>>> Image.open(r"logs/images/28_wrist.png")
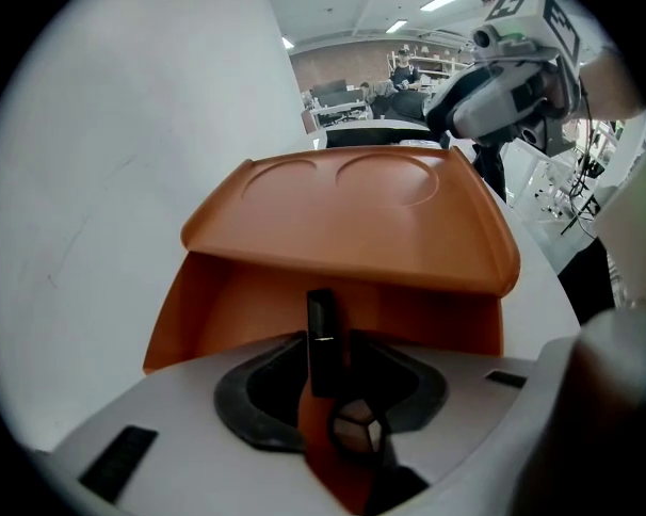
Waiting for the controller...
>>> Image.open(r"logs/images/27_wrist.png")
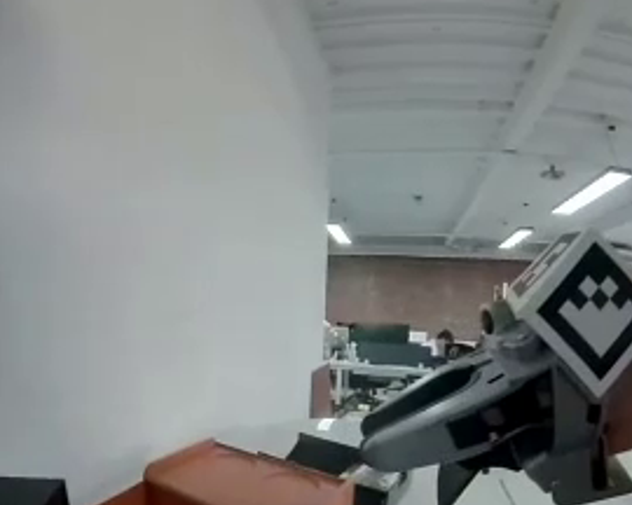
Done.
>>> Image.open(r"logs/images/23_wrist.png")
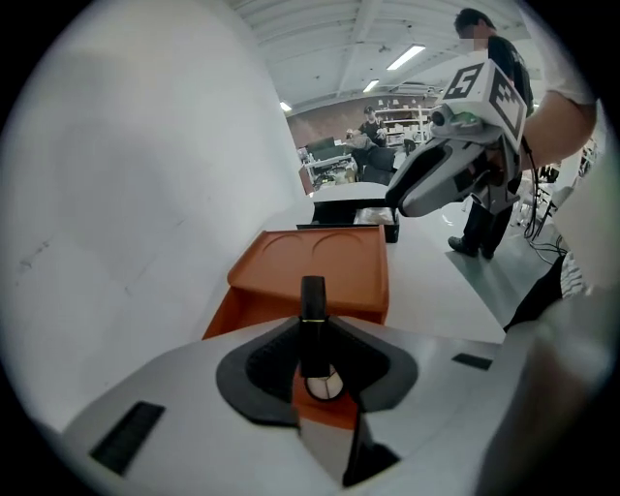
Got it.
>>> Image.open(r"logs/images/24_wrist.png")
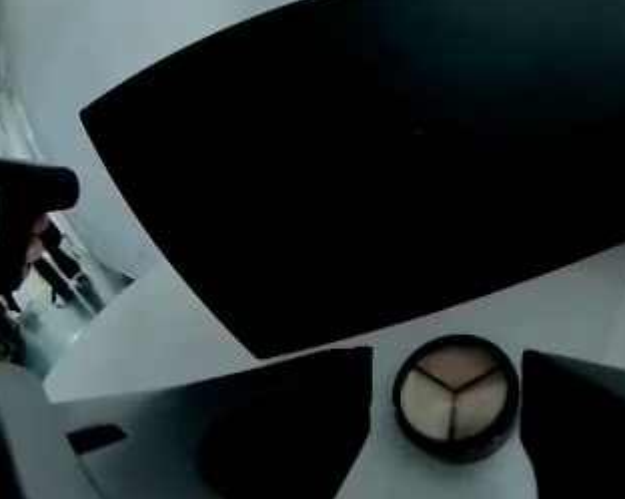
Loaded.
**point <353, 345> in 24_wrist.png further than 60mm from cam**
Yep.

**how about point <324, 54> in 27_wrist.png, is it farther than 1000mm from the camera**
Yep.

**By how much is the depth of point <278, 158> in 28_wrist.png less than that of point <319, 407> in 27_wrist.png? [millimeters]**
1630

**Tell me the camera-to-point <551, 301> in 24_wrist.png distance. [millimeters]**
113

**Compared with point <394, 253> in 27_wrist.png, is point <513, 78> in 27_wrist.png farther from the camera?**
Nope.

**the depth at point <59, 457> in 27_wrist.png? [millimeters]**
349

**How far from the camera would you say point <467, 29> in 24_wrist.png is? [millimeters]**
72

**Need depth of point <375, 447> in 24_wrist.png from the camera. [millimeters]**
114

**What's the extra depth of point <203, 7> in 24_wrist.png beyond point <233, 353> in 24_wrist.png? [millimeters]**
177

